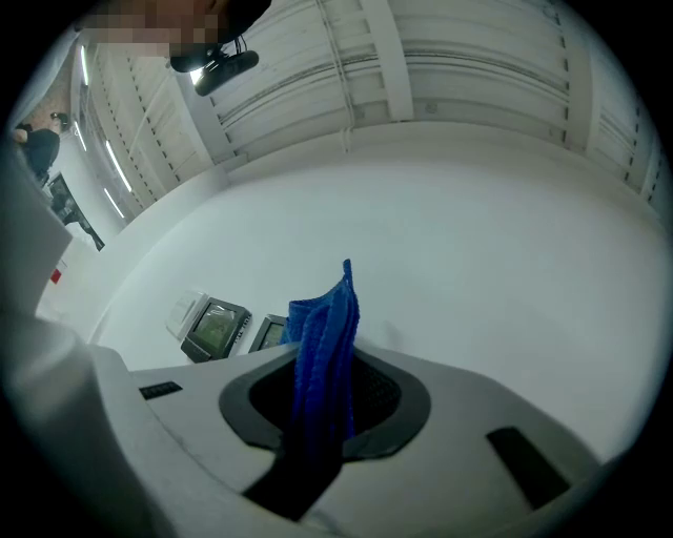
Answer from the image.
[INFO] pixel of the cloth: x=328, y=314
[INFO] the point at x=259, y=299 observed depth (centimetres): 18.8
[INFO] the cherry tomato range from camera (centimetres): No cherry tomato in view
